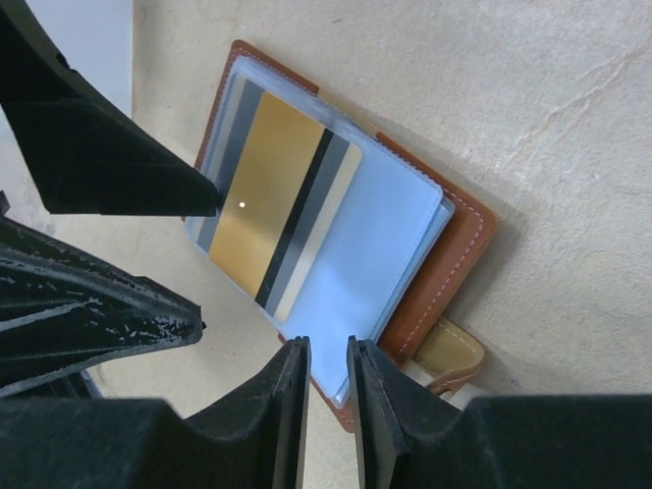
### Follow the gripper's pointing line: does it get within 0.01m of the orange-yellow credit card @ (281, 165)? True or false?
false

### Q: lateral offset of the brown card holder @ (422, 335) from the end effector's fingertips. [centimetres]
3.1cm to the right

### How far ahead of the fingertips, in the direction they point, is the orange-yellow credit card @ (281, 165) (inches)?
2.7in

